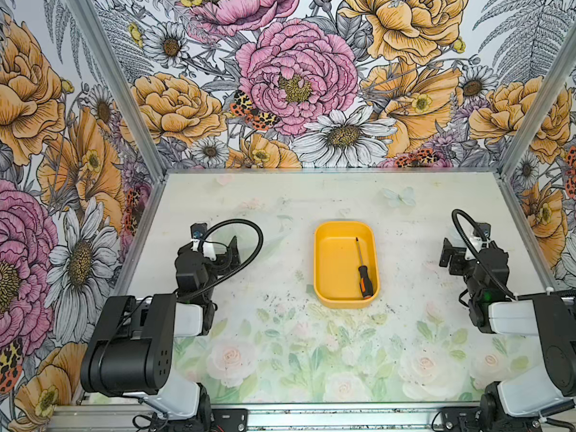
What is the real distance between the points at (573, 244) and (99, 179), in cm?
125.5
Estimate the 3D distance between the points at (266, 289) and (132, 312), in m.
0.460
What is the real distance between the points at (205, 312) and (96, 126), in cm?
58.0
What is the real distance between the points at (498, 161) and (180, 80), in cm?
106.1
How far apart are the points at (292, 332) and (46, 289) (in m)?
0.538
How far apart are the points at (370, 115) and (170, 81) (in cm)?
58.5
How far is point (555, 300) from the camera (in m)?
0.511
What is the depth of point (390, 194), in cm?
118.4
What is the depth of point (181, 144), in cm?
119.7
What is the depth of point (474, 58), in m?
0.980
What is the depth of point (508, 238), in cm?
107.9
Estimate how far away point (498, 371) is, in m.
0.834
